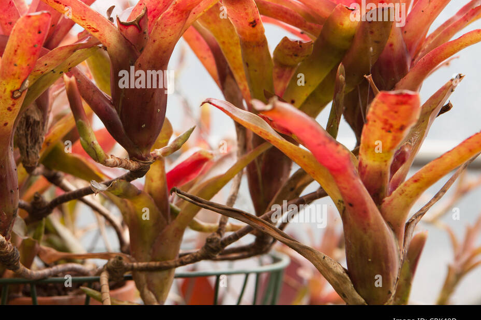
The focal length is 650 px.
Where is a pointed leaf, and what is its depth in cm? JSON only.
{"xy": [281, 145], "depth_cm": 35.7}
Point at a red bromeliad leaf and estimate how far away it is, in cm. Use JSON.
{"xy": [0, 127], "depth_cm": 36.4}
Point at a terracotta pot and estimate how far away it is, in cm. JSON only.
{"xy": [70, 299], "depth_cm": 47.9}
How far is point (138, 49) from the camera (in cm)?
37.9
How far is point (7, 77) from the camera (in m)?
0.346
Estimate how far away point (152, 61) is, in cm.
37.3
